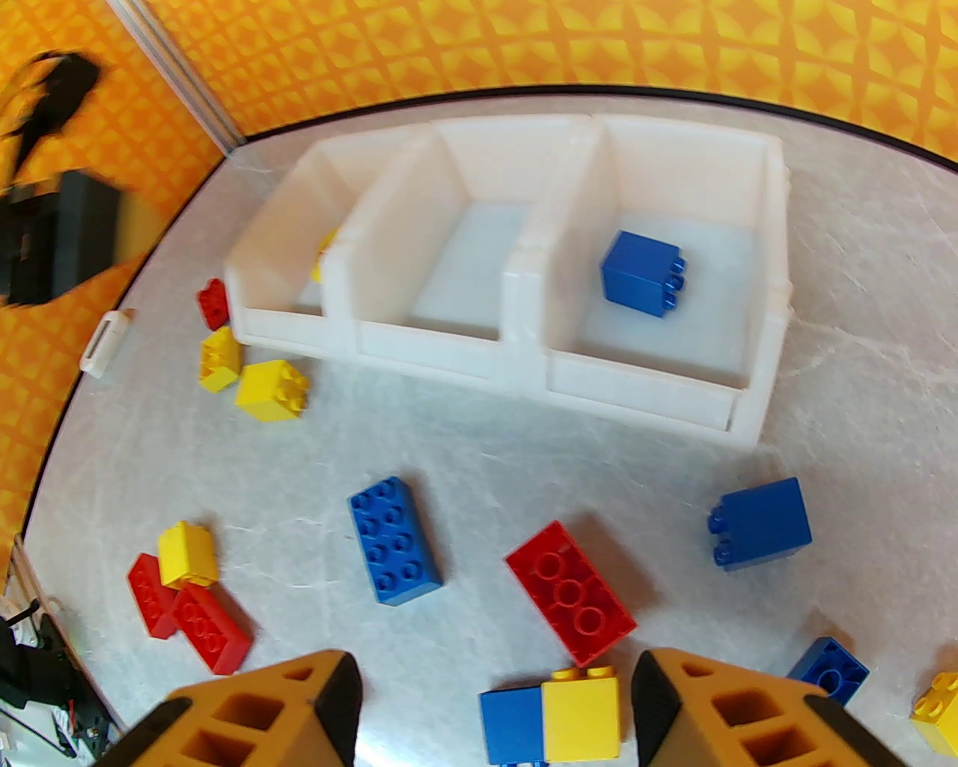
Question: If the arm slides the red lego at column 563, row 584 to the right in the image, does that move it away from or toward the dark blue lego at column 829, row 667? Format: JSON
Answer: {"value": "toward"}

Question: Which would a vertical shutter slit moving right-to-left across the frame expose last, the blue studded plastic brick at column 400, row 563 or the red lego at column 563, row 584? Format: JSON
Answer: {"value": "the blue studded plastic brick"}

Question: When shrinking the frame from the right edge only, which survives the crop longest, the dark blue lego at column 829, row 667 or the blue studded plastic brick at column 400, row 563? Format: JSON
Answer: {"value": "the blue studded plastic brick"}

